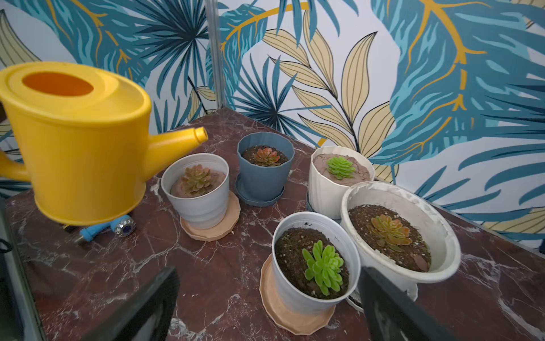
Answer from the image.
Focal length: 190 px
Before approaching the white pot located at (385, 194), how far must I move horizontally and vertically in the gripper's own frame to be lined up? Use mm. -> 222 mm to the right, 119 mm down
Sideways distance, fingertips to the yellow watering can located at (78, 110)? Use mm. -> 140 mm to the left
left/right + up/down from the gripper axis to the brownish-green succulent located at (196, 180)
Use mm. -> 144 mm to the left, 101 mm down
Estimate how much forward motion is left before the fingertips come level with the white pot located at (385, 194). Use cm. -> Around 24.6 cm
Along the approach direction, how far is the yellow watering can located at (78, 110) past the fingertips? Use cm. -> Around 7.9 cm
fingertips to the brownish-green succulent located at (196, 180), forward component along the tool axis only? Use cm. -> Around 26.3 cm
